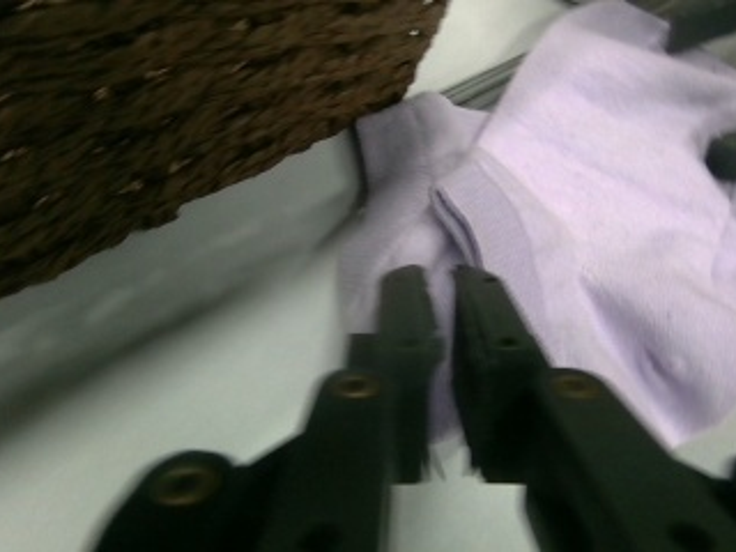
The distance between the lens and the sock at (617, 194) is 143 mm.
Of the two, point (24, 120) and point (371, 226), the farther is point (371, 226).
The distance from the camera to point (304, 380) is 121 mm.
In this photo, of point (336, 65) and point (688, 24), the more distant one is point (688, 24).
